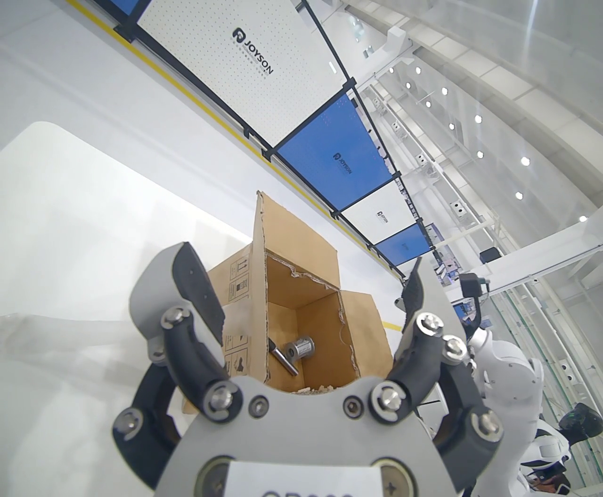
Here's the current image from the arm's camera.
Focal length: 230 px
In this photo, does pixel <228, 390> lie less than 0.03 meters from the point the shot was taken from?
no
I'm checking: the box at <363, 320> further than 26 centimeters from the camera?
yes
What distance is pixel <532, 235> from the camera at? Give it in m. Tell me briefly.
Pixel <532, 235> appears at a camera distance of 5.088 meters.
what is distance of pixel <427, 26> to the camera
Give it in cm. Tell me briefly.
Pixel <427, 26> lies at roughly 543.0 centimeters from the camera.
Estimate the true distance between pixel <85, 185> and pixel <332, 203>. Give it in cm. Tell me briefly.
The straight-line distance between pixel <85, 185> and pixel <332, 203> is 301.5 centimeters.
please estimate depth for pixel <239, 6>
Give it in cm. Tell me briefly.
Seen from the camera, pixel <239, 6> lies at a depth of 151.9 centimeters.
